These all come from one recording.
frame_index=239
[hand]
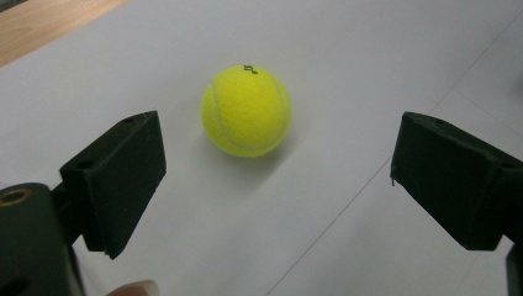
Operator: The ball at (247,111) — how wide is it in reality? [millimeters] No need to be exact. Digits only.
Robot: 61
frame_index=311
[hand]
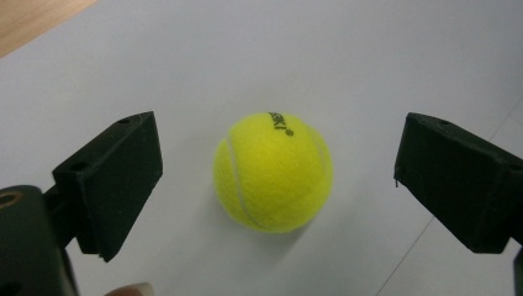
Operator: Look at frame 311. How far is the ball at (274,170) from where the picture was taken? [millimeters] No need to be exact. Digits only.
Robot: 120
